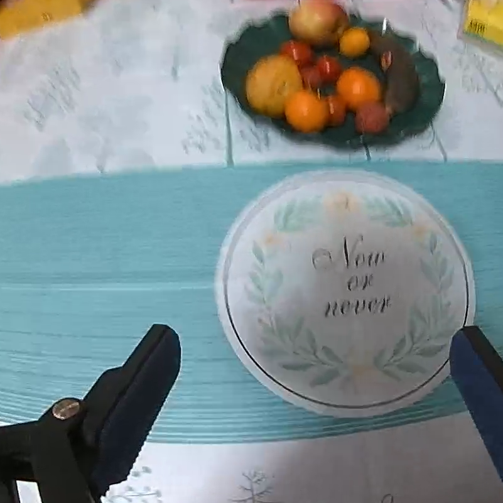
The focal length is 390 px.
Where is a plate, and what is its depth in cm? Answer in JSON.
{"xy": [345, 282], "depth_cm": 29.4}
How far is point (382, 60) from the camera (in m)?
0.405
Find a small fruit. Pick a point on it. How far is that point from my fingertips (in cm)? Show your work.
Where the fingertips would meet: pixel (309, 329), depth ≈ 13.1 cm
Small fruit: pixel (307, 112), depth ≈ 32.3 cm
Forward = object depth - fingertip depth = 32.3 - 13.1 = 19.2 cm
Right of the fingertips ≈ -0.2 cm
Down from the fingertips ≈ -13.4 cm
Total distance = sqrt(forward^2 + right^2 + down^2) = sqrt(19.2^2 + (-0.2)^2 + (-13.4)^2) = 23.4 cm
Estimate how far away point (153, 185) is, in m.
0.323
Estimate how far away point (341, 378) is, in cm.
25.7
